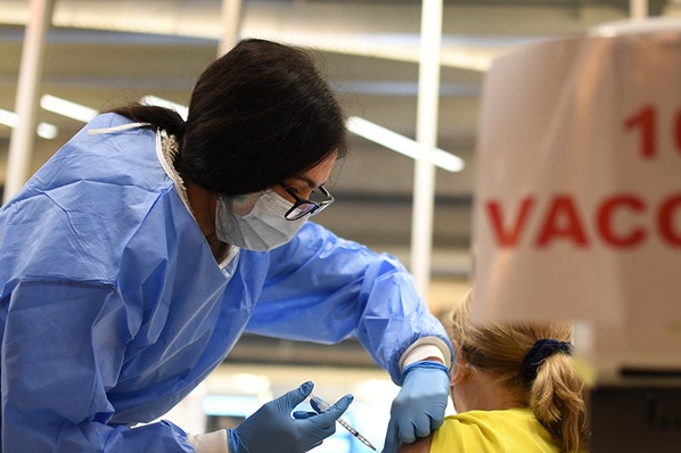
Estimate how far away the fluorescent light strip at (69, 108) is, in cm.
467.2
